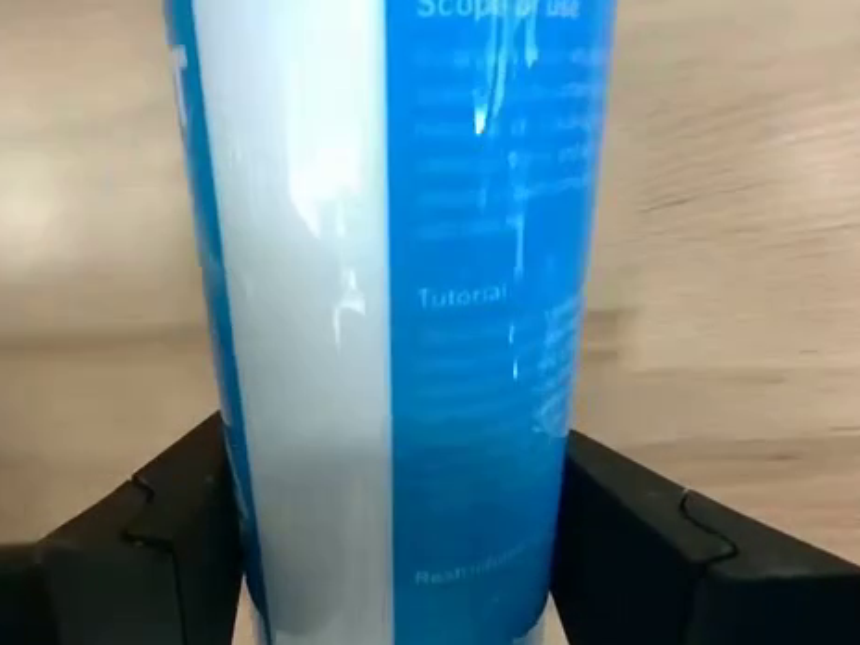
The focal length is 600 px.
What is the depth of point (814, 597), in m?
0.047
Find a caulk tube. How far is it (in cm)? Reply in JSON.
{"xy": [393, 117], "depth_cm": 5.2}
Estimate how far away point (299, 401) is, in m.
0.061
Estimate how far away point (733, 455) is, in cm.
10.6
